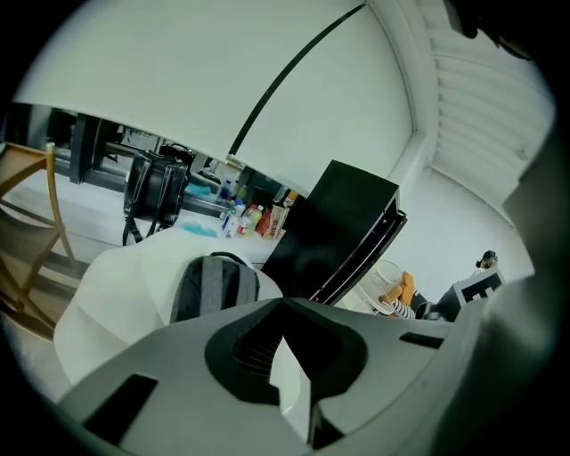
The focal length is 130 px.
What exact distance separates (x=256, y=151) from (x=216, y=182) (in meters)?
0.73

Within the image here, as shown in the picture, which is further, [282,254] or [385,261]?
[385,261]

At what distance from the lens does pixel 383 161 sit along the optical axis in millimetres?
1256

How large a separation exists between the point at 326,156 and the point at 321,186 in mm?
402

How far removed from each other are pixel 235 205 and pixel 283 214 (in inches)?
14.11

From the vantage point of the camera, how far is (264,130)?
1.953ft

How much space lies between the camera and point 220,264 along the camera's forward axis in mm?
424

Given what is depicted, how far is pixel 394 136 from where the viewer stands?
1.10 m

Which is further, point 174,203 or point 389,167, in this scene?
point 389,167

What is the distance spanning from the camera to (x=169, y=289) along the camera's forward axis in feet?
1.03

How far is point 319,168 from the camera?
2.974 ft

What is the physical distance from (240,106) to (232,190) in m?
0.68

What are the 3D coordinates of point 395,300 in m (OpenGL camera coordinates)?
(1.655, -1.086, -1.524)

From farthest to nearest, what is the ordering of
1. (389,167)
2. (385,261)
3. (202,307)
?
(385,261), (389,167), (202,307)

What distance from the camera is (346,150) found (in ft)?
3.02

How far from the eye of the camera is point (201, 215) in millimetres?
755

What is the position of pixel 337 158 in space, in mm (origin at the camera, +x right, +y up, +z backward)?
(398, 533, -921)

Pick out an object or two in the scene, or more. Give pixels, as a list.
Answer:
- black bag [158, 191]
